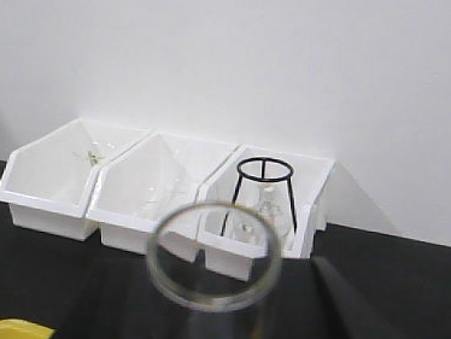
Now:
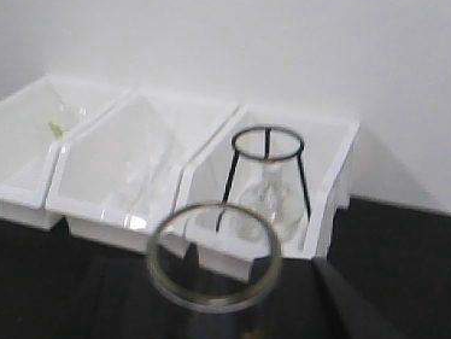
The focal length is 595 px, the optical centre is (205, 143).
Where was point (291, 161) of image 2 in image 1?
[282, 182]
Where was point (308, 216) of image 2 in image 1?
[294, 230]
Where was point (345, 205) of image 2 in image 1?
[322, 228]
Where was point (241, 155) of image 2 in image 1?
[244, 176]
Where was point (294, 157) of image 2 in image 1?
[285, 180]
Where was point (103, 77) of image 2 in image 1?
[126, 121]
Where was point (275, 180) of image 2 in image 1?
[269, 200]
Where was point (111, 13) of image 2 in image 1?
[138, 69]
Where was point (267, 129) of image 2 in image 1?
[263, 160]
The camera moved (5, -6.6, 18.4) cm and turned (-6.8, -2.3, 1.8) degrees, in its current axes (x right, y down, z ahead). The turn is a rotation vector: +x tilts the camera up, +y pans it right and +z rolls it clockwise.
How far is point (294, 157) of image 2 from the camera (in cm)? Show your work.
Match in image 1: (285, 180)
Lens distortion: small
Without the rotation = (285, 180) rotated by (6.8, 2.3, -1.8) degrees = (309, 106)
Disparity in y = 106 - 157 = -51 px
Pixels from centre = 106 - 143 = -37 px
Depth = (focal length * move down - pixels from centre * move ahead) / disparity = (595 * (-6.6) - (-37) * 18.4) / (-51) = (-3927 - (-680.8)) / (-51) = -3246.2 / (-51) = 63.7 cm
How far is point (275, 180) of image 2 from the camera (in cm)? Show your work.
Match in image 1: (269, 200)
Lens distortion: small
Without the rotation = (269, 200) rotated by (6.8, 2.3, -1.8) degrees = (294, 127)
Disparity in y = 127 - 180 = -53 px
Pixels from centre = 127 - 143 = -16 px
Depth = (focal length * move down - pixels from centre * move ahead) / disparity = (595 * (-6.6) - (-16) * 18.4) / (-53) = (-3927 - (-294.4)) / (-53) = -3632.6 / (-53) = 68.5 cm
